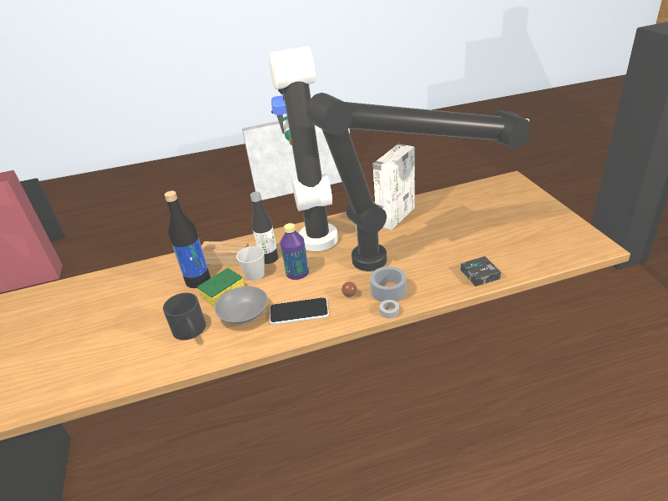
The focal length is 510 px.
[request] The spot at pixel <149, 360> from the spot at pixel <291, 271>, distance in centimetres? Round it.
[reply] 45 cm.
[request] How far away does the ball @ <349, 289> sit from the point where this was shot in centimetres? Round it.
[reply] 139 cm.
[request] between the block @ <222, 252> and the mug @ <185, 321> which is further from camera
[reply] The block.
